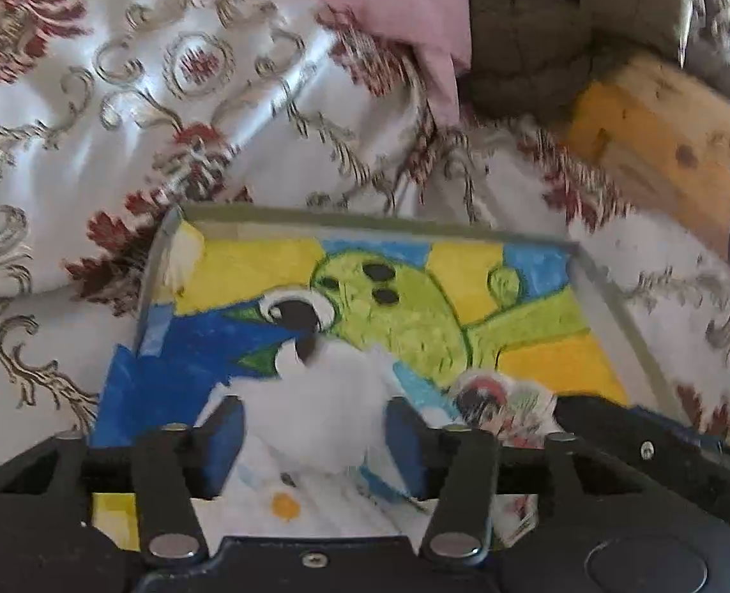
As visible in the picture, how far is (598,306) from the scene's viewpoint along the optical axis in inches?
14.94

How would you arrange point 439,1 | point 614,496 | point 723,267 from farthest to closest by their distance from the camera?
point 439,1 > point 723,267 > point 614,496

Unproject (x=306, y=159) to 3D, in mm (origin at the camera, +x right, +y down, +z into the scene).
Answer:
(-48, -117, 395)

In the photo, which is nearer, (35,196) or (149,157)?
(35,196)

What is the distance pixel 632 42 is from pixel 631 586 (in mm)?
585

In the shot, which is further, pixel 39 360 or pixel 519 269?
pixel 519 269

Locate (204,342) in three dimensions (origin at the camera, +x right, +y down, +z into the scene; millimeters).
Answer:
(-100, 29, 285)

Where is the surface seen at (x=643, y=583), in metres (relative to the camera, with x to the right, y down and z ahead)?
(0.038, 0.038, 0.047)

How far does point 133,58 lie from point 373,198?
252 millimetres

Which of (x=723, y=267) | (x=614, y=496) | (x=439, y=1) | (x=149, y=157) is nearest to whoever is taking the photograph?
(x=614, y=496)

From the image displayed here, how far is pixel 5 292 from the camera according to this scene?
0.239 metres

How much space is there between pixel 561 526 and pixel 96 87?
1.344 feet

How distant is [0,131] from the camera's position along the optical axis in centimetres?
26.5

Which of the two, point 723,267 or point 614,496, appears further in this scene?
point 723,267

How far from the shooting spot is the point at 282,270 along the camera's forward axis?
344 millimetres

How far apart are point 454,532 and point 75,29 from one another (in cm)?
46.6

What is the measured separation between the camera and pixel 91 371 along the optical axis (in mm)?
242

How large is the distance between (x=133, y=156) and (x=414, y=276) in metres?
0.235

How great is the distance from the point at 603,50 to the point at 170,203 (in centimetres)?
55.6

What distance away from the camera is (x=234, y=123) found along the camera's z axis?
0.354m

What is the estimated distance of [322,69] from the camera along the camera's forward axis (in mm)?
418

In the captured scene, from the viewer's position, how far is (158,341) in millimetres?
242

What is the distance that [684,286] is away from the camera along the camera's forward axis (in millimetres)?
367
